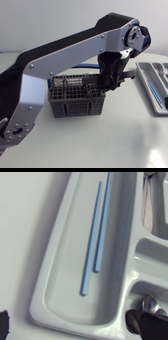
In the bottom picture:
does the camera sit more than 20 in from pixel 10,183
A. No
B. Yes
A.
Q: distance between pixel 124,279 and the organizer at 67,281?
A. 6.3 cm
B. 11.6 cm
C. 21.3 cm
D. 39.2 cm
A.
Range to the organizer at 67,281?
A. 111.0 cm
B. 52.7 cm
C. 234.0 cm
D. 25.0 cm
D.
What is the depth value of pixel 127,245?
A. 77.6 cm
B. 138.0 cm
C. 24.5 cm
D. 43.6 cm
C.
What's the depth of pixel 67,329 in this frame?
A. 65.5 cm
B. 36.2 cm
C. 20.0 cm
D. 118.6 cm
C.
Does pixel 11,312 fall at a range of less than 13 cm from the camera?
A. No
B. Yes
A.
